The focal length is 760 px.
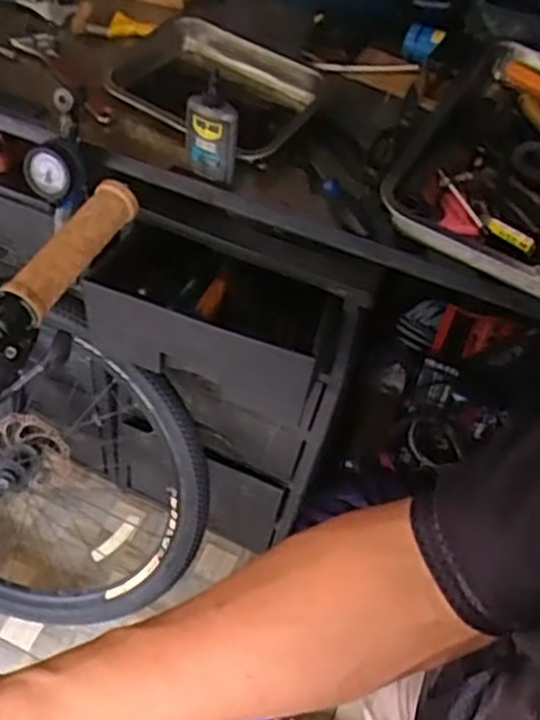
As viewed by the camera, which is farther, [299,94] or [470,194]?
[299,94]

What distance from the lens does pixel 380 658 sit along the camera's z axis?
0.401 metres

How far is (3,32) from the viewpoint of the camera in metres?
1.007

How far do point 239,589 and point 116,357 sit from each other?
0.702 meters

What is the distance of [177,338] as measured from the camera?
0.946 m

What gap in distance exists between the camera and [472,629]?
15.69 inches

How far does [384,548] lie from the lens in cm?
39.6

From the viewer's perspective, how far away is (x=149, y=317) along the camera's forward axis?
931mm

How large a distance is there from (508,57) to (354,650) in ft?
2.555

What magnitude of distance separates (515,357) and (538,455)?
4.079 ft

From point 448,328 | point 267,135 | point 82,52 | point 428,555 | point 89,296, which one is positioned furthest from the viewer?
point 448,328

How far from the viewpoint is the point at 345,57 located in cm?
99.2

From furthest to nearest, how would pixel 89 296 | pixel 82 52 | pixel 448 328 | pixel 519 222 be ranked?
1. pixel 448 328
2. pixel 82 52
3. pixel 89 296
4. pixel 519 222

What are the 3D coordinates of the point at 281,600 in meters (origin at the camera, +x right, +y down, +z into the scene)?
(0.005, 0.124, 0.401)

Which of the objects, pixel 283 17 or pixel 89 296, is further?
pixel 283 17

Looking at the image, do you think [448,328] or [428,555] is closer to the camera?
[428,555]

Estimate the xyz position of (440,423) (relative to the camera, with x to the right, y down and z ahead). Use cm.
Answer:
(33.5, 12.4, 155.2)

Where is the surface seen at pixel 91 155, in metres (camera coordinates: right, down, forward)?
(-0.206, -0.237, 0.856)

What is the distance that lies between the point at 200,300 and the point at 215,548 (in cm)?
63.5

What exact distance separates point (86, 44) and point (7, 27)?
112 mm

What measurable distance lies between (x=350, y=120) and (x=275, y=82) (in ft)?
0.357

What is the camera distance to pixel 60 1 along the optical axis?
1.032 meters

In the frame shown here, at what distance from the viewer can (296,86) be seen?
0.952 meters
